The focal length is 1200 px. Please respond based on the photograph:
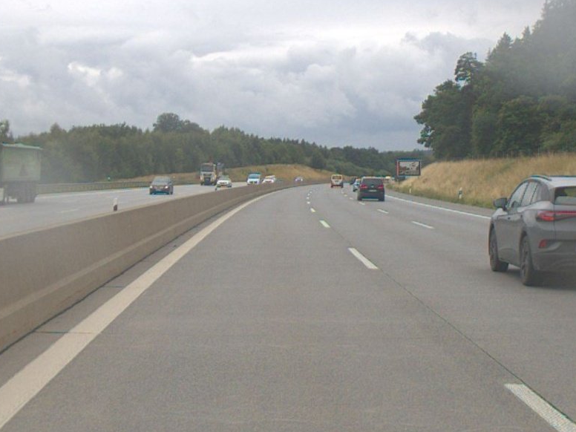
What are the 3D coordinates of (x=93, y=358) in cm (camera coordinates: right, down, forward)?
(-163, 114, 1012)

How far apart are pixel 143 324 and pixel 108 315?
2.78 ft

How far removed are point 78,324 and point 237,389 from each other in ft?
13.0

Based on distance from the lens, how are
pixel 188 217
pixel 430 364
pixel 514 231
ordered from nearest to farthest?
pixel 430 364, pixel 514 231, pixel 188 217

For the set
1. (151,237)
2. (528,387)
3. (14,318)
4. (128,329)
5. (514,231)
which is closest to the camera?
(528,387)

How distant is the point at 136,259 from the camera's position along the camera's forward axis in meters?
20.7

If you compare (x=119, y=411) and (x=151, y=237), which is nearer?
(x=119, y=411)

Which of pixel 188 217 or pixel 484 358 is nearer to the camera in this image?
pixel 484 358

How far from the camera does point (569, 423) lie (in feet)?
25.3

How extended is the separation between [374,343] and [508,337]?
1.44 metres

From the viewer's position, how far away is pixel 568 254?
15947 millimetres

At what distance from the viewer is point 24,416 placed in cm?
765

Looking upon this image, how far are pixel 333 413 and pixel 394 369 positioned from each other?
74.5 inches

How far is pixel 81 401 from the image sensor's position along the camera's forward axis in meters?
8.19

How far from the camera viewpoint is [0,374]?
919cm

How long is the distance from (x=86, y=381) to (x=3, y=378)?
0.66m

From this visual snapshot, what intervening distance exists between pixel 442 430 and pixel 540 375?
2344 millimetres

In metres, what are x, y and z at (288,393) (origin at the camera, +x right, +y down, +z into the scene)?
(0.00, 1.20, 8.56)

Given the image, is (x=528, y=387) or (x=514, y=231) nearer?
(x=528, y=387)

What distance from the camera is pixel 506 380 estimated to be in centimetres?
925

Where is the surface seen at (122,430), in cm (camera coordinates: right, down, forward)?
(-100, 124, 731)

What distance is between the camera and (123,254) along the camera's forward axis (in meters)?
19.4

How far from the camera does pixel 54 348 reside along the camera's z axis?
1060cm
